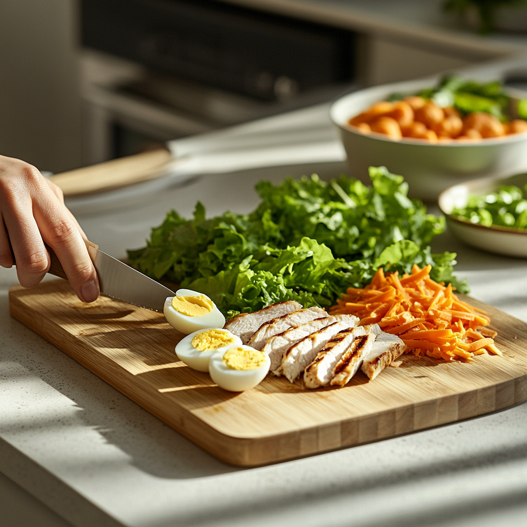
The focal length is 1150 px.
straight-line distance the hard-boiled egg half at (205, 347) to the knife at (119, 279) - 123 mm
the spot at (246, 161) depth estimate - 1386 mm
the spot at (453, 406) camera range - 854 mm
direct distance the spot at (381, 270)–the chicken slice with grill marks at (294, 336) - 135 mm
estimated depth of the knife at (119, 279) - 950 mm
